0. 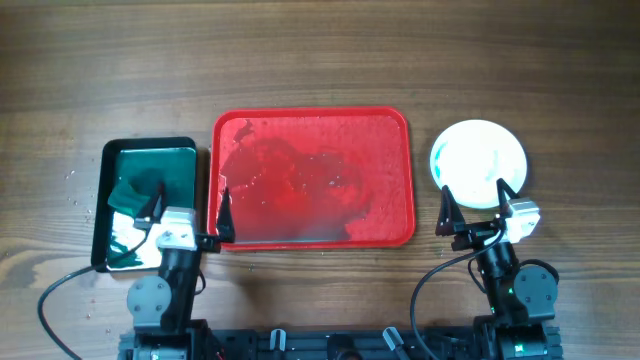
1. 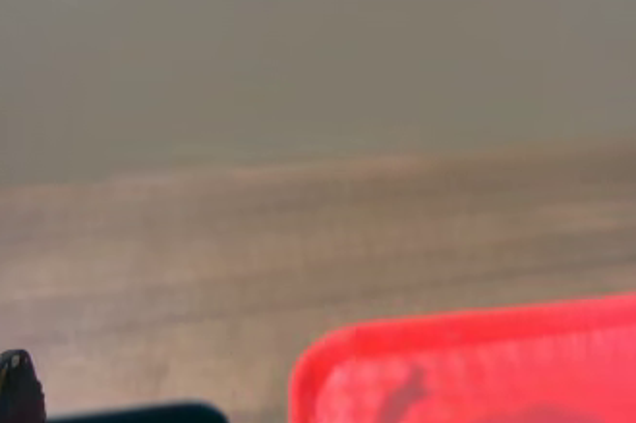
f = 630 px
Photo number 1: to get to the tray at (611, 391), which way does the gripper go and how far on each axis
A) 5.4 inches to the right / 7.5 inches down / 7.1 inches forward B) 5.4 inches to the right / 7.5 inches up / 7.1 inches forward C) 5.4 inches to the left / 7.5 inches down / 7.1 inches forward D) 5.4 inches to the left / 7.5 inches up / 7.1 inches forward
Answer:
A
